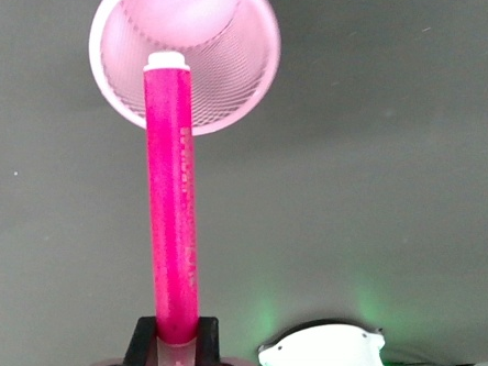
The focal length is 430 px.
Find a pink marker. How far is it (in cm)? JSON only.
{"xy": [166, 74], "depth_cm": 12.5}
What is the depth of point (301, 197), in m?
0.417
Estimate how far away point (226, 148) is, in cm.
36.7
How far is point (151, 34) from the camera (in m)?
0.283
